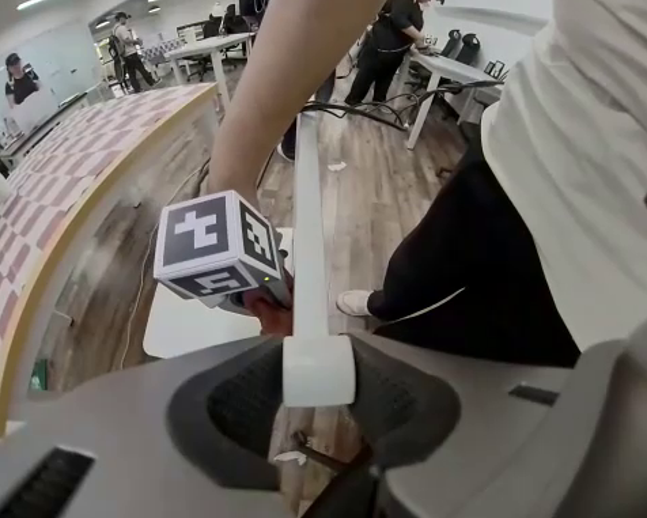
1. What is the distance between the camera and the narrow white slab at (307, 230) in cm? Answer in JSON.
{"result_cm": 11.4}
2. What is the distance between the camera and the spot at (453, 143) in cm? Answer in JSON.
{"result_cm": 178.2}
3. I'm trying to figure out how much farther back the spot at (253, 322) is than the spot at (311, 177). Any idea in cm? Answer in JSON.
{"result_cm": 35.5}
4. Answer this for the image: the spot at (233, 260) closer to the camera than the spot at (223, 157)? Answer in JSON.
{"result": true}
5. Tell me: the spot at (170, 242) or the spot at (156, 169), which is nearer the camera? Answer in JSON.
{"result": "spot at (170, 242)"}
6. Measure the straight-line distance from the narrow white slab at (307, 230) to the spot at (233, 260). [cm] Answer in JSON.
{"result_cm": 5.2}
